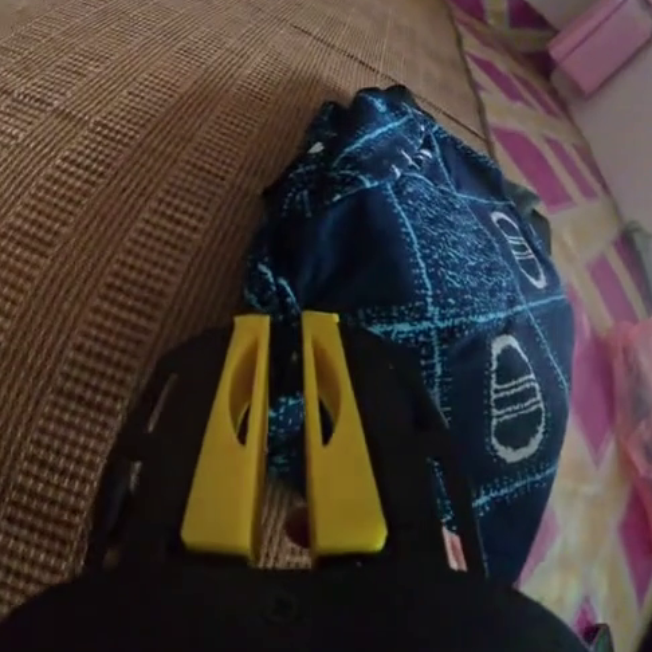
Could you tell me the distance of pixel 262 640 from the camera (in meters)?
0.041

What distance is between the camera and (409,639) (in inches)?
1.66

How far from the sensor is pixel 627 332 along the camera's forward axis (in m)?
0.565

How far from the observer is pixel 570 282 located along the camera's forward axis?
559mm

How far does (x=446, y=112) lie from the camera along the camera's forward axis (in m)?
0.593

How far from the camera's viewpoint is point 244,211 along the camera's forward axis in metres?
0.305

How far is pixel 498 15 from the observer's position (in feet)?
3.953

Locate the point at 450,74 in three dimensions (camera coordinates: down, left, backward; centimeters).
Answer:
(-54.1, -28.0, -70.1)

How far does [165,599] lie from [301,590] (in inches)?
0.79

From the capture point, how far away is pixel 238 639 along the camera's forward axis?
41 millimetres

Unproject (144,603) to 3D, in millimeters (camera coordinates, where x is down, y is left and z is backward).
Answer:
(41, 26, -43)

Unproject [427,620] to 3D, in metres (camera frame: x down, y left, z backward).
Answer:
(0.042, -0.015, -0.045)

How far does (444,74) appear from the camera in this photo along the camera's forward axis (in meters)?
0.683
